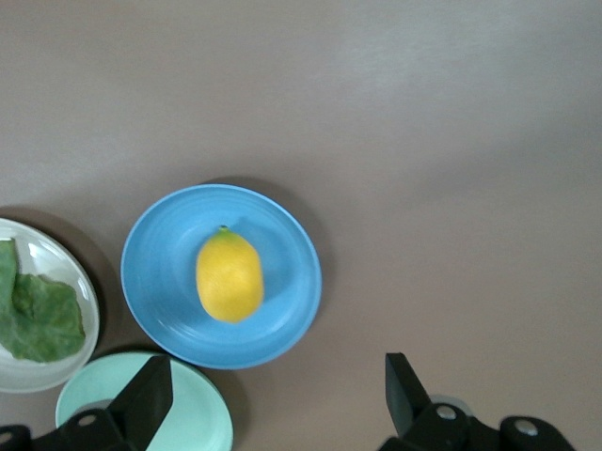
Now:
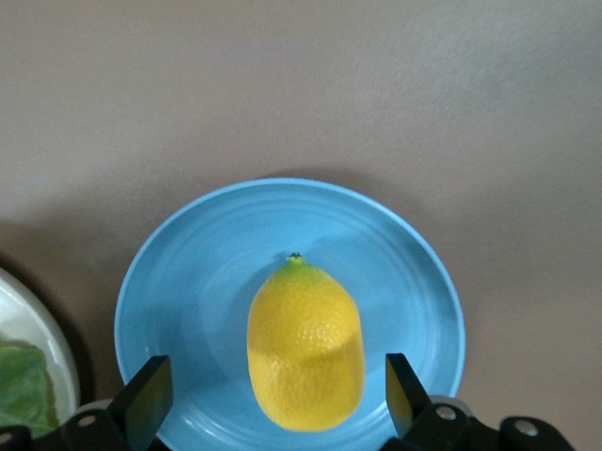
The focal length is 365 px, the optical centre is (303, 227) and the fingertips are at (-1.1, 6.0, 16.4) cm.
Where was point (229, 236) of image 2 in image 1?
[187, 216]
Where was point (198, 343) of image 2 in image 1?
[169, 279]
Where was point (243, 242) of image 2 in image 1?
[196, 220]
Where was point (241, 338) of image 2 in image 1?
[194, 274]
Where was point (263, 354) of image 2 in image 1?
[204, 278]
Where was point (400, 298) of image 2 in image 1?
[286, 256]
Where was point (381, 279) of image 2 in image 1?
[275, 245]
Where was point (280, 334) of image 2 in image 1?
[212, 267]
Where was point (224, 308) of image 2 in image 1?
[185, 258]
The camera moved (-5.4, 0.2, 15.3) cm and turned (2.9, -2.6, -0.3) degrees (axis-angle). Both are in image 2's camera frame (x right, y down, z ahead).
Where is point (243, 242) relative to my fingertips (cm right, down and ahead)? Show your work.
Same point in image 1: (196, 220)
Lens distortion: small
Without the rotation = (196, 220) rotated by (-2.9, 2.6, 0.3) degrees = (214, 238)
Parallax in x = 214 − 243 = -29 px
Pixels from centre = 214 − 303 = -89 px
Depth = (focal length × move right − pixels from centre × move ahead) / parallax = (365 × (-5.4) − (-89) × 15.3) / (-29) = (-1971 − (-1361.7)) / (-29) = -609.3 / (-29) = 21.0 cm
Right of the camera = (x − centre x) × depth / focal length = (243 − 303) × 21.0 / 365 = -3.5 cm
Down from the camera = (y − centre y) × depth / focal length = (242 − 227) × 21.0 / 365 = 0.9 cm
Offset = (right, down, depth) − fingertips = (-3.5, 0.9, 21.0) − (-1.1, 6.0, 16.4) = (-2.4, -5.1, 4.6) cm
Between the fingers? no
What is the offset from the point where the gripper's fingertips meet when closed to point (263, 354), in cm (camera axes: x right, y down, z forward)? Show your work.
Same point in image 1: (204, 278)
Lens distortion: small
Without the rotation = (204, 278) rotated by (-2.9, 2.6, 0.3) degrees = (221, 296)
Parallax in y = 296 − 354 = -58 px
Pixels from centre = 296 − 227 = 69 px
Depth = (focal length × move down − pixels from centre × move ahead) / parallax = (365 × 0.2 − 69 × 15.3) / (-58) = (73 − 1055.7) / (-58) = -982.7 / (-58) = 16.9 cm
Right of the camera = (x − centre x) × depth / focal length = (263 − 303) × 16.9 / 365 = -1.9 cm
Down from the camera = (y − centre y) × depth / focal length = (354 − 227) × 16.9 / 365 = 5.9 cm
Offset = (right, down, depth) − fingertips = (-1.9, 5.9, 16.9) − (-1.1, 6.0, 16.4) = (-0.8, -0.1, 0.5) cm
Between the fingers? maybe
